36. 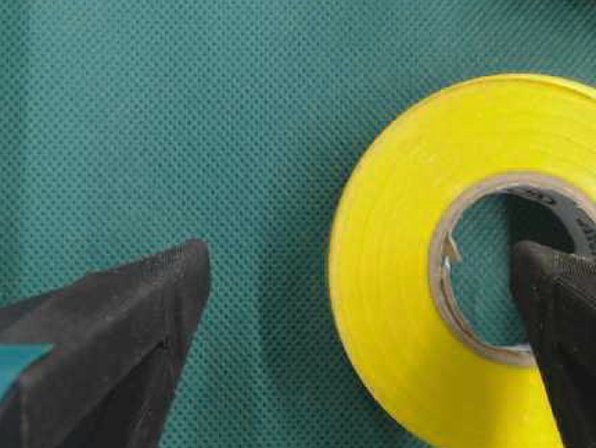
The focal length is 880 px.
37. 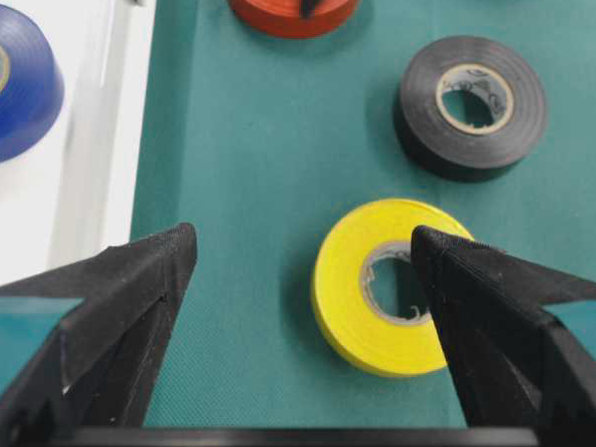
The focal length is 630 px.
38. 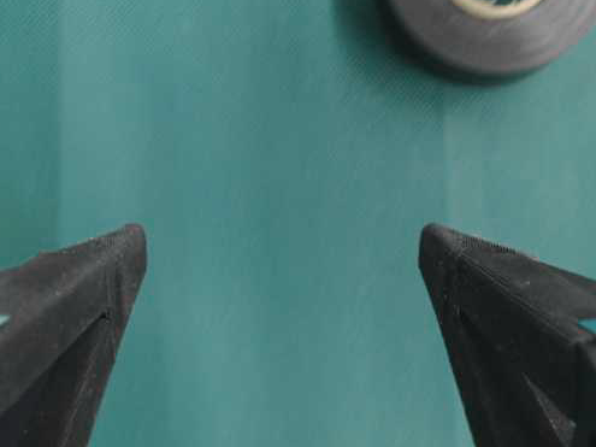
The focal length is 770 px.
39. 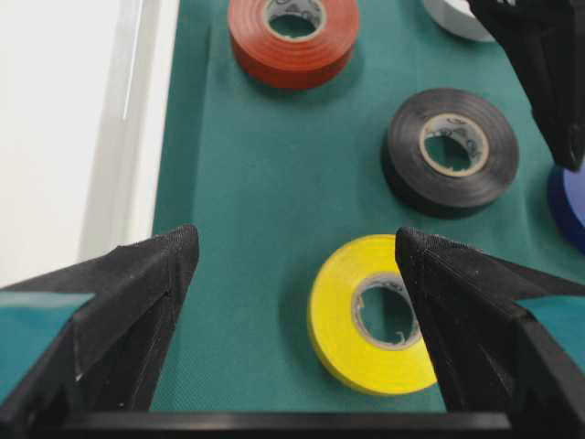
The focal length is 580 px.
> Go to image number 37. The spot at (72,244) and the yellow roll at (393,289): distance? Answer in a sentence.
From the spot at (72,244) to the yellow roll at (393,289) it is 5.6 in.
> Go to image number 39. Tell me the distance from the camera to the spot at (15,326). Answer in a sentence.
In camera coordinates, the spot at (15,326) has a depth of 3.6 in.
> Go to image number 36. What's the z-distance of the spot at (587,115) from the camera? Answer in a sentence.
The distance from the camera to the spot at (587,115) is 6.4 in.
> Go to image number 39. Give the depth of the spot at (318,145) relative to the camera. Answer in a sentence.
The scene depth at the spot at (318,145) is 12.5 in.
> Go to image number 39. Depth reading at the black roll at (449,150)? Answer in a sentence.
The distance from the camera to the black roll at (449,150) is 12.7 in.
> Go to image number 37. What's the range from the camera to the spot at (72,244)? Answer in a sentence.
Measured from the camera, the spot at (72,244) is 10.7 in away.
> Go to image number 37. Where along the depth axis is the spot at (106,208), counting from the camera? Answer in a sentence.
The camera is separated from the spot at (106,208) by 9.3 in.
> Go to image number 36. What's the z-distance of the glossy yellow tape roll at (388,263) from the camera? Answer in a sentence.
Seen from the camera, the glossy yellow tape roll at (388,263) lies at a depth of 6.4 in.
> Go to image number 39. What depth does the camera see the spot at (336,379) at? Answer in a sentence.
From where the picture was taken, the spot at (336,379) is about 10.8 in away.
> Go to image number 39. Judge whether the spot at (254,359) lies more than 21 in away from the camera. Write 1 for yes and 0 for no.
0
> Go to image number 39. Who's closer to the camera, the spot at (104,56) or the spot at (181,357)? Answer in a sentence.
Measured from the camera, the closer of the spot at (104,56) and the spot at (181,357) is the spot at (181,357).
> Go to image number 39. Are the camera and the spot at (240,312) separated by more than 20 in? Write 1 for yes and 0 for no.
0
